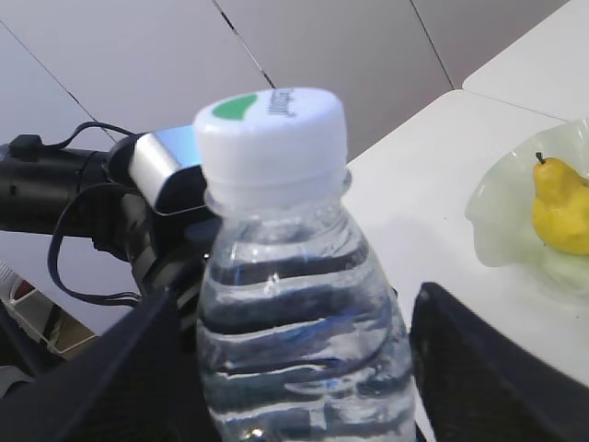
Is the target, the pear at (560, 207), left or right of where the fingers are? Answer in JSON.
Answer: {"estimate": "right"}
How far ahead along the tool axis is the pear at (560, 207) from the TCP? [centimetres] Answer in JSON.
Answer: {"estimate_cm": 25.9}
